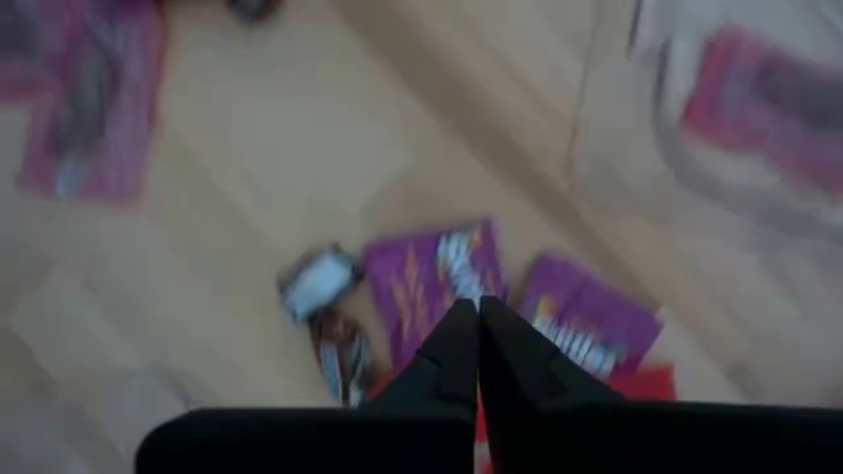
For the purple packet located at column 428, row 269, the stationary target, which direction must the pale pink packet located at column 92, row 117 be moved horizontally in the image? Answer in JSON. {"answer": "right"}
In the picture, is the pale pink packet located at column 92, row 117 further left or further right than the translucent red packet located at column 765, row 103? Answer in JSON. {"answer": "left"}
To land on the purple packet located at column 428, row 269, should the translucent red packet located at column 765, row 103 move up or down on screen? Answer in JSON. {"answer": "down"}
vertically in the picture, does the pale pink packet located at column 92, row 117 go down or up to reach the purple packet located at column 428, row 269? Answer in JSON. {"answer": "down"}
